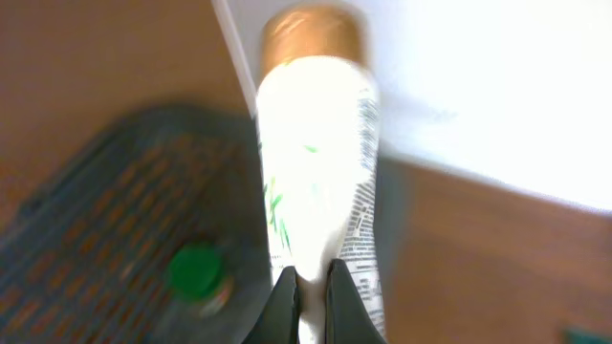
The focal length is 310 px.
Give a pixel on a round green lid, and its distance along the optical axis in cm. Not visible? Then just say absent.
(x=196, y=270), 38.6 centimetres
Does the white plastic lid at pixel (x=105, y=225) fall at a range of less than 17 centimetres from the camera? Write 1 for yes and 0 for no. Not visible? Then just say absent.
absent
Locate the grey basket with one point. Not visible? Then just say absent.
(x=86, y=220)
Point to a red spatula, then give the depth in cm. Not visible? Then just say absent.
absent
How far is pixel (x=483, y=137) from where the picture was taken?
approx. 52.8 centimetres
